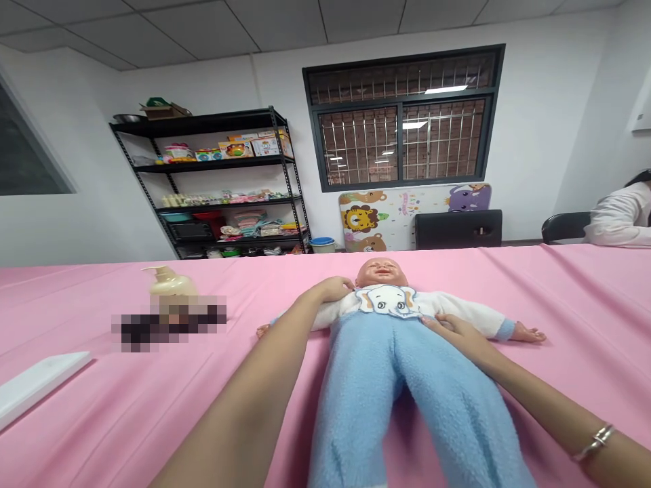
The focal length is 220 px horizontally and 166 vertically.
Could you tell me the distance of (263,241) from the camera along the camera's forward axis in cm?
246.0

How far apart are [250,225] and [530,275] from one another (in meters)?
2.392

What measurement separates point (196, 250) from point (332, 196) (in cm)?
209.1

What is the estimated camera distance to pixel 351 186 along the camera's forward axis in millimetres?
2162

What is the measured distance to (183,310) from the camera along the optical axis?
18.20 inches

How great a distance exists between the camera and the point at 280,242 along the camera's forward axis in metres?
2.404

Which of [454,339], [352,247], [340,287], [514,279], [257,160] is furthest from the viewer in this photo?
[352,247]

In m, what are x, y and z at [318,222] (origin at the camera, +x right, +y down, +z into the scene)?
(-0.073, -0.315, 2.416)

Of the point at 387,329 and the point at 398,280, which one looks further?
the point at 398,280

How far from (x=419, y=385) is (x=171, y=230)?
317.2 cm

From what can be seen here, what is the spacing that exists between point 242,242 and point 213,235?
384 millimetres

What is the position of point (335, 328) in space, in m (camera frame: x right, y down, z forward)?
(0.018, 0.188, 0.362)

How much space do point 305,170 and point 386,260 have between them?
2049 millimetres

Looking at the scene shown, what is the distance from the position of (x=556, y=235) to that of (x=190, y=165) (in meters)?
2.981

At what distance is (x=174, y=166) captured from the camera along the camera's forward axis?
2278 millimetres

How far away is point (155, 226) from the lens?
2.608m

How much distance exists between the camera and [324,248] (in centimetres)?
232.0

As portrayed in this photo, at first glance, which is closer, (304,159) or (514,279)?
(514,279)

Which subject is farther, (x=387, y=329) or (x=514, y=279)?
(x=514, y=279)

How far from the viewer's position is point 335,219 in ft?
7.638

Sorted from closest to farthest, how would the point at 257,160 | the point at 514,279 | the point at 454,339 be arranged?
the point at 454,339
the point at 514,279
the point at 257,160

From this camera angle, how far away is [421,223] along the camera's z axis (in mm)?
2306

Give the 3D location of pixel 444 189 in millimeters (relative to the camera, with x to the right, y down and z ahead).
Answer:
(1266, -764, 2183)
